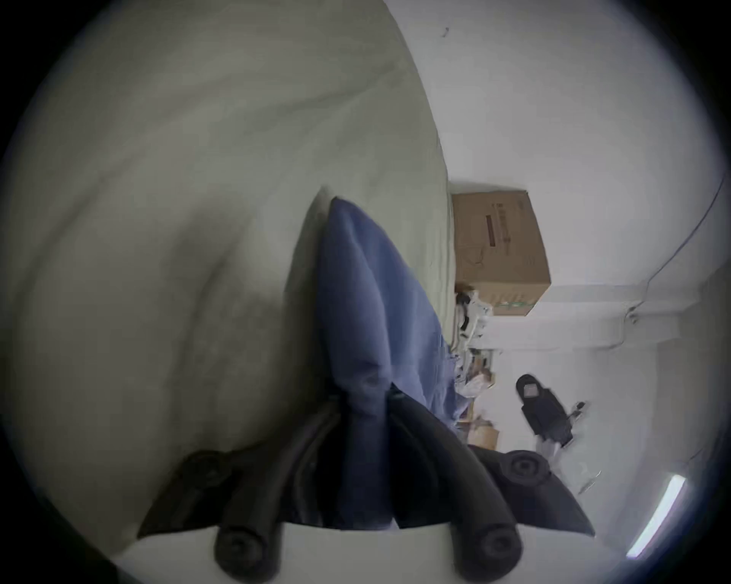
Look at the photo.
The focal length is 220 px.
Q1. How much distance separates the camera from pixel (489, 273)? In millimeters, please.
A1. About 924 millimeters from the camera.

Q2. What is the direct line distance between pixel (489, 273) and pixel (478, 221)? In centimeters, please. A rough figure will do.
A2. Best guess: 32 centimeters.

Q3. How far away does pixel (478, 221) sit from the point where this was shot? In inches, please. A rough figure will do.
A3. The depth is 41 inches.

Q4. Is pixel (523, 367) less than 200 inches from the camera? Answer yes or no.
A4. yes

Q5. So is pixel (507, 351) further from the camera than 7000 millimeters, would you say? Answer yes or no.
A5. no

